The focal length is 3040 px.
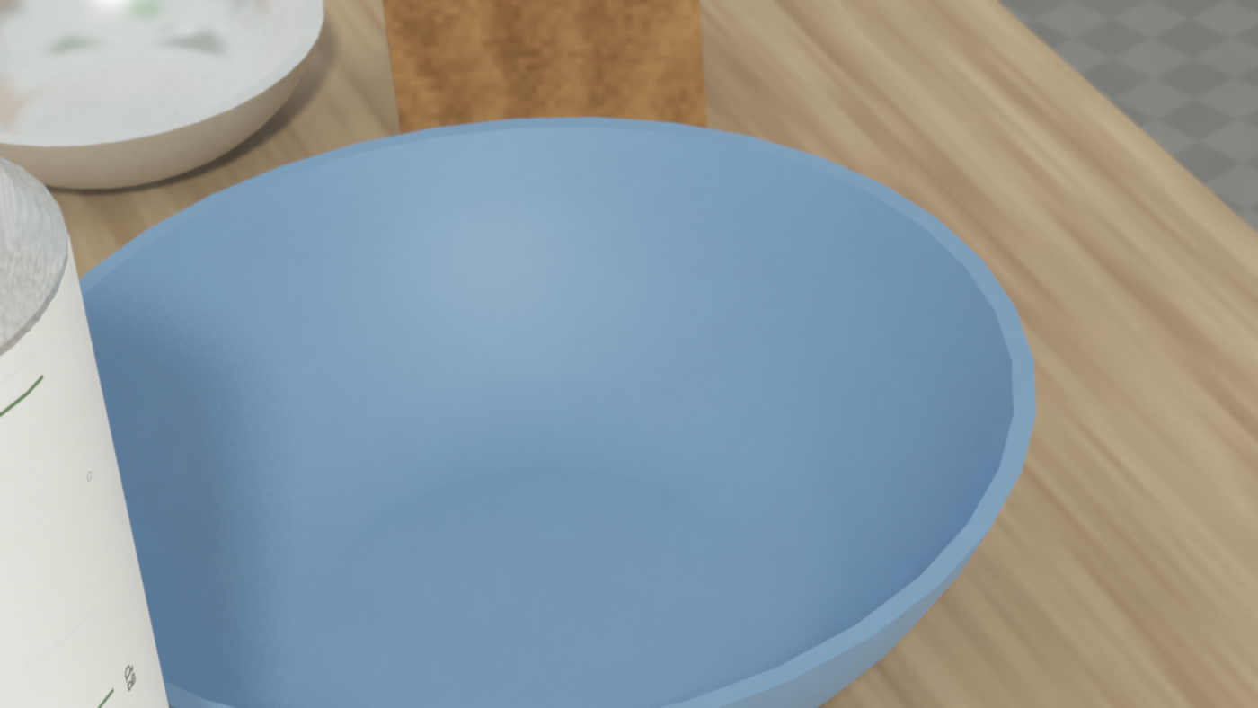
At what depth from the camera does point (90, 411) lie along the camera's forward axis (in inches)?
11.78

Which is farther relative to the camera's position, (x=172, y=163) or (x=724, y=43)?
(x=724, y=43)

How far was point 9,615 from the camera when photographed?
0.293m

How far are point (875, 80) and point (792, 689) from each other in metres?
0.215

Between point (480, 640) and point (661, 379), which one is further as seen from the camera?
point (661, 379)

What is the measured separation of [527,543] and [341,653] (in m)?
0.035

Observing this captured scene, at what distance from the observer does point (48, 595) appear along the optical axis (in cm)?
29.6

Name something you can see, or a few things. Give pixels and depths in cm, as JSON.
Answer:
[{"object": "bowl", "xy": [552, 421], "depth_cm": 47.4}]

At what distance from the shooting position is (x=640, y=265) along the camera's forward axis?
477 mm

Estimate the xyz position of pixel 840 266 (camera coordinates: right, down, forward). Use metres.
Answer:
(0.032, -0.013, 0.460)

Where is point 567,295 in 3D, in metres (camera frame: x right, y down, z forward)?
(-0.010, -0.009, 0.479)

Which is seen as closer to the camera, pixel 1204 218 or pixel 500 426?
pixel 500 426

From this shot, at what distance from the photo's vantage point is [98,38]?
58.3cm

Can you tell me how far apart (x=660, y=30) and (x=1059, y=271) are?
0.082 metres

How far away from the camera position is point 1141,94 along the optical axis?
1769 mm

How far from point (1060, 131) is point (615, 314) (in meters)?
0.109

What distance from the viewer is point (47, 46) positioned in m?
0.580

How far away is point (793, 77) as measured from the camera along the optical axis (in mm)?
566
